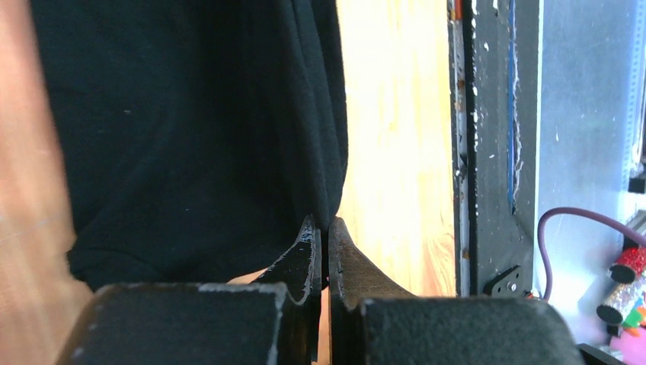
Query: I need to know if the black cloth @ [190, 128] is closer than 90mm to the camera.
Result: no
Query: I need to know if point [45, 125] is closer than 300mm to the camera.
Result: yes
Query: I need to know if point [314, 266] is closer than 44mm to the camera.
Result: no
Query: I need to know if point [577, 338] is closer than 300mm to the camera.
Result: no
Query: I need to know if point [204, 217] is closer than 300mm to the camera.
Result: yes
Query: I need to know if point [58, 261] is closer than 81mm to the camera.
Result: no
